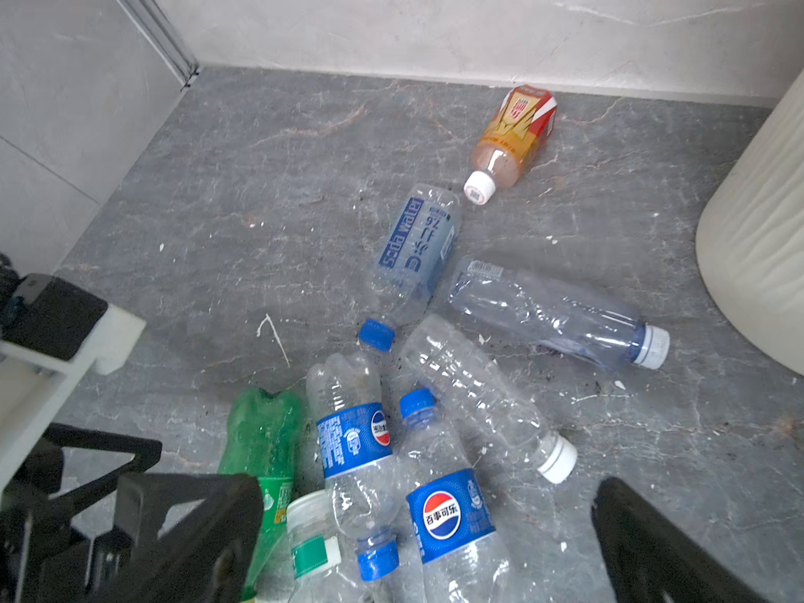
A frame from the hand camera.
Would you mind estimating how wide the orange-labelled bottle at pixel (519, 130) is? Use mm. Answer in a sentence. In reality, the orange-labelled bottle at pixel (519, 130) is 58 millimetres wide.
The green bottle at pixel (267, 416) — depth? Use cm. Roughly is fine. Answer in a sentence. Relative to the camera, the green bottle at pixel (267, 416) sits at a depth of 30 centimetres.
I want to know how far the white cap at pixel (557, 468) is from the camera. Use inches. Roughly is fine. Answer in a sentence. The depth of the white cap at pixel (557, 468) is 10 inches.
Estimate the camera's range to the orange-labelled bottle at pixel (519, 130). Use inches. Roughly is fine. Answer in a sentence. The camera sees the orange-labelled bottle at pixel (519, 130) at a depth of 14 inches.
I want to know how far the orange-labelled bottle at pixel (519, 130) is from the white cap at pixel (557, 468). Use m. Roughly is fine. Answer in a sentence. The vector from the orange-labelled bottle at pixel (519, 130) to the white cap at pixel (557, 468) has a length of 0.30 metres.
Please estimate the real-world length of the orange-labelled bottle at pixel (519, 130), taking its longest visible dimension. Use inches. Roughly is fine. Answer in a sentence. The object referred to as the orange-labelled bottle at pixel (519, 130) is roughly 5 inches long.
